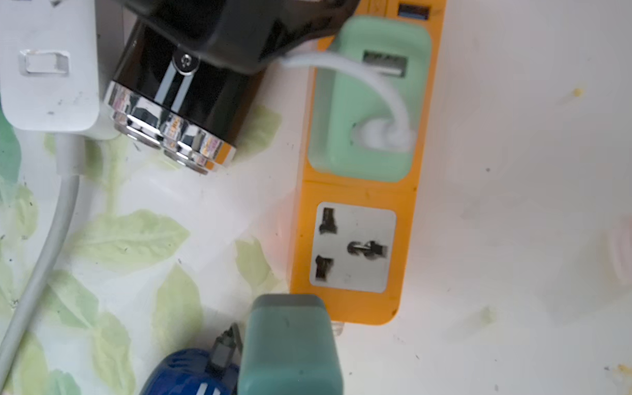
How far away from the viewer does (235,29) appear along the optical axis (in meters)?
0.073

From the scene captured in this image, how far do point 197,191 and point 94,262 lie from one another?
0.063 metres

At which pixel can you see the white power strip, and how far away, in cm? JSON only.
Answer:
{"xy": [43, 33], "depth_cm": 13.6}

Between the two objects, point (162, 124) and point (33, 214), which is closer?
point (162, 124)

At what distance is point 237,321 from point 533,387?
0.170m

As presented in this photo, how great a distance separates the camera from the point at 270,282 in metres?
0.177

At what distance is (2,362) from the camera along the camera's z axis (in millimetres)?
162

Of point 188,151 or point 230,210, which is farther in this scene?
point 230,210

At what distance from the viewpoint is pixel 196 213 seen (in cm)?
17.1

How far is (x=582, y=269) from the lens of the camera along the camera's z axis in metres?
0.198

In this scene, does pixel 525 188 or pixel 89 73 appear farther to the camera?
pixel 525 188

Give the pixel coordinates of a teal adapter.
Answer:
(289,354)

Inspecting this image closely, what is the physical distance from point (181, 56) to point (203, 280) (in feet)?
0.325

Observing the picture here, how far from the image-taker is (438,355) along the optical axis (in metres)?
0.192

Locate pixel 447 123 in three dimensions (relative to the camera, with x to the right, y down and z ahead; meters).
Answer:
(0.065, -0.034, 0.183)

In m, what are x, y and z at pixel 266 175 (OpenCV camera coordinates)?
(-0.026, -0.010, 0.174)

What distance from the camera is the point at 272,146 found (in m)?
0.174

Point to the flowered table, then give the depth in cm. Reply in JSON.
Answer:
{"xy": [606, 114], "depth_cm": 19.3}

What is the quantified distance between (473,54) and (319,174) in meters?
0.102

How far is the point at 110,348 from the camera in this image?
6.71 inches
